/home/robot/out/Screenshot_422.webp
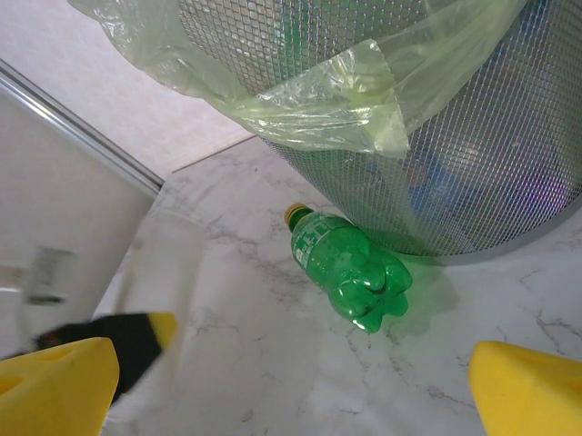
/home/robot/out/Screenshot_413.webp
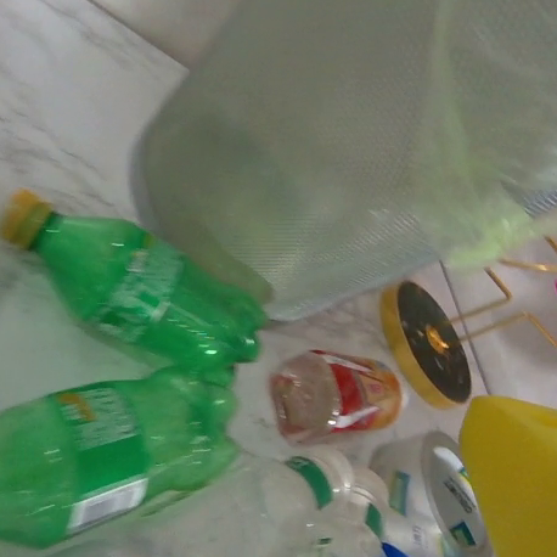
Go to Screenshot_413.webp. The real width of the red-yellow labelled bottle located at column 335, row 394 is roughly 55 millimeters.
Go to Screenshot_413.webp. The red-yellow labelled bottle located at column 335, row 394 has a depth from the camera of 314 millimeters.
